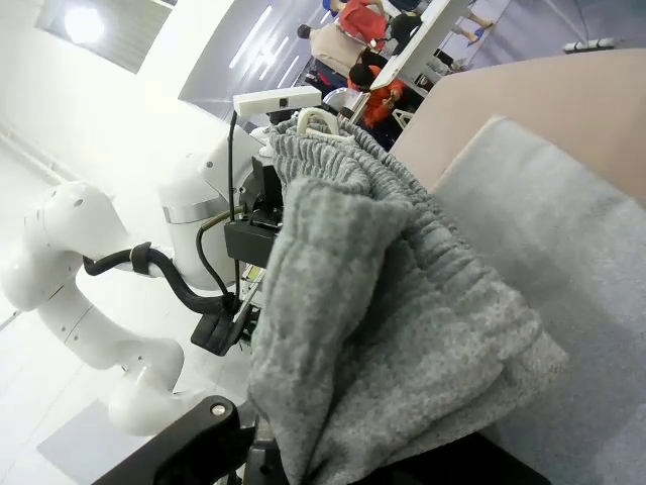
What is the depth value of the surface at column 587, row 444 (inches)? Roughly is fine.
About 4 inches
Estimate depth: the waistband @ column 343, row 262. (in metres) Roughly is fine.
About 0.08 metres
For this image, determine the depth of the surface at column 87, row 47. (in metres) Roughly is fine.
About 3.18 metres
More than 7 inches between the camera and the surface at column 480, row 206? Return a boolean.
True
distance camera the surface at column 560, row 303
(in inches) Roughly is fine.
About 6 inches
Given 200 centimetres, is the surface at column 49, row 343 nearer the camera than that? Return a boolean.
False
